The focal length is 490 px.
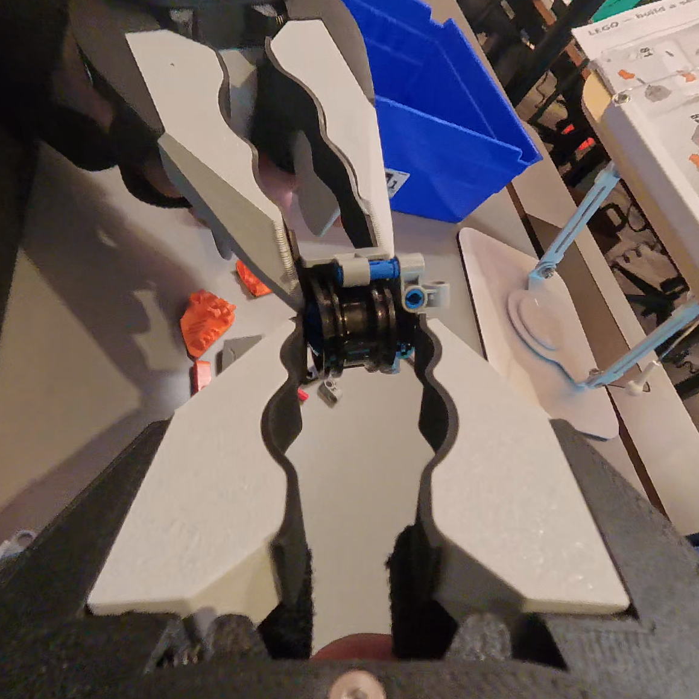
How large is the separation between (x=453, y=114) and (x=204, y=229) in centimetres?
33.5

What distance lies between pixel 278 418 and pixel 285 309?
241 millimetres

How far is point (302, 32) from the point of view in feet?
0.58

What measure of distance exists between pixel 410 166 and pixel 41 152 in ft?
0.86

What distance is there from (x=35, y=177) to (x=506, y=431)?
0.31 metres

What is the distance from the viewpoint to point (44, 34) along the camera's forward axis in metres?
0.25

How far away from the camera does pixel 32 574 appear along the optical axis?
6.5 centimetres

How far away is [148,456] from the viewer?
84mm

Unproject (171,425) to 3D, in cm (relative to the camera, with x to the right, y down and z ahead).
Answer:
(-3.3, 1.5, 9.1)

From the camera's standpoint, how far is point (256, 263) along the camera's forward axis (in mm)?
143

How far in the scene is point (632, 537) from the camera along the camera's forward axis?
6.9 centimetres

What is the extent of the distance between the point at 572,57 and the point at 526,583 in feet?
8.46

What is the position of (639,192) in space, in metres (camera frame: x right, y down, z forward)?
(0.224, -0.120, 0.372)

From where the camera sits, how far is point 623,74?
42.1cm

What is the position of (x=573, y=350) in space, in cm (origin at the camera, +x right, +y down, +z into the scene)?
(23.6, 0.2, 50.1)

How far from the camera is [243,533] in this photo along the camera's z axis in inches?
2.77

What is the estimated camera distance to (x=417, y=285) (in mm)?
132

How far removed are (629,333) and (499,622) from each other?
651 mm
